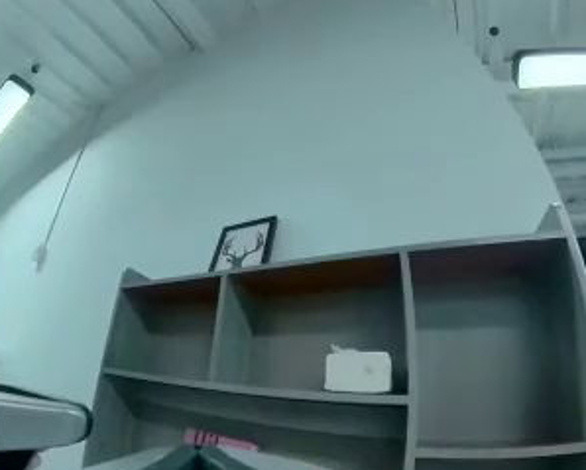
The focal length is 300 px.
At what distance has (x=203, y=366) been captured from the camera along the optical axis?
59.2 cm

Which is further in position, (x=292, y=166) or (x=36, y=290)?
(x=36, y=290)

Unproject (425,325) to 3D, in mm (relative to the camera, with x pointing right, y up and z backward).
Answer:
(236, -146, -510)

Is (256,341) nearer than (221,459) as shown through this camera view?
No

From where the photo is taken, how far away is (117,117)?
1664 mm

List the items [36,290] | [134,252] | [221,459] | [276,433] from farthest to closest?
[36,290] > [134,252] > [276,433] > [221,459]

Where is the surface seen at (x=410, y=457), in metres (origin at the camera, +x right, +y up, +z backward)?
(0.162, -0.256, -0.308)

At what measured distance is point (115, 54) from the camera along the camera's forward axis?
1664mm

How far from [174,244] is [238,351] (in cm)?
45.5

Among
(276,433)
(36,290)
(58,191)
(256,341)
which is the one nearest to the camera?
(276,433)

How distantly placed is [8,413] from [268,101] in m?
1.10

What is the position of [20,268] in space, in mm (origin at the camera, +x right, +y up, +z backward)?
(-1647, -132, -1323)

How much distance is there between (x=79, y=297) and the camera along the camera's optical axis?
0.92 metres

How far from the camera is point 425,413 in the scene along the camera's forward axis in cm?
43.3

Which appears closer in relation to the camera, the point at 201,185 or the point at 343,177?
the point at 343,177

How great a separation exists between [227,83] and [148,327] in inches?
41.30

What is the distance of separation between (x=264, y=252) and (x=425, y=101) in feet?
1.90

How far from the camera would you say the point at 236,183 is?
88.0cm

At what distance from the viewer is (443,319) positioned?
1.658ft

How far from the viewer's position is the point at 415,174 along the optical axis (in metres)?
0.69

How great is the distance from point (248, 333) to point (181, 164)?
734 mm

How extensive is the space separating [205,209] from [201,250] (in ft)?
0.48

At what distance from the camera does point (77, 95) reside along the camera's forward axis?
1.85 meters
